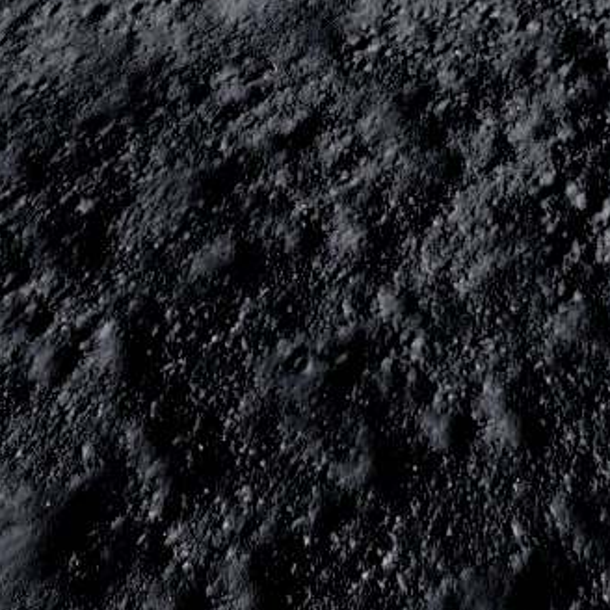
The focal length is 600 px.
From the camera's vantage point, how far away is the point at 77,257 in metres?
10.3

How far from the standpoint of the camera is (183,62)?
1269cm

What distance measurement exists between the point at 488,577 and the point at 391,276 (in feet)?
15.7

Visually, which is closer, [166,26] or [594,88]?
[594,88]

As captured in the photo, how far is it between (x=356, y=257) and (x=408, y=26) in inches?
248

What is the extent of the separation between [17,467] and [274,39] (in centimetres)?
939

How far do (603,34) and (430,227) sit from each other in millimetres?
7303

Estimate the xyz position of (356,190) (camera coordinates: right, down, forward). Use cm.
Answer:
(98, -197, 1069)

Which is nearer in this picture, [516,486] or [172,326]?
[516,486]

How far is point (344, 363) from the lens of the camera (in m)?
8.84

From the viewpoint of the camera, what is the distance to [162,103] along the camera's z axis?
12077 millimetres

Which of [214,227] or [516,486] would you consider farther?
[214,227]

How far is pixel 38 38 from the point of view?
13.2 m

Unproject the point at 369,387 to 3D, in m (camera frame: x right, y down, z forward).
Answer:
(0.98, 1.23, 8.57)

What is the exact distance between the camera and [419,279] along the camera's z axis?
9.56m

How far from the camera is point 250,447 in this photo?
8.29 m

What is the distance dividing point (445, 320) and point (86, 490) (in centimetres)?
558

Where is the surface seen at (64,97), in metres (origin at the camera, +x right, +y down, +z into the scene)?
(-4.30, -3.75, 12.28)

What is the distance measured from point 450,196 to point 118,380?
624 cm

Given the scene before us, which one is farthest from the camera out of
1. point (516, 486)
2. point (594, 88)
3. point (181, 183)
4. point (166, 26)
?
point (166, 26)

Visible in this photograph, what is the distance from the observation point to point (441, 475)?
7.74 metres

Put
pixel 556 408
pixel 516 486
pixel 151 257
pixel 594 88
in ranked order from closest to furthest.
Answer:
pixel 516 486 → pixel 556 408 → pixel 151 257 → pixel 594 88

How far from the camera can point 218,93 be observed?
1216 centimetres
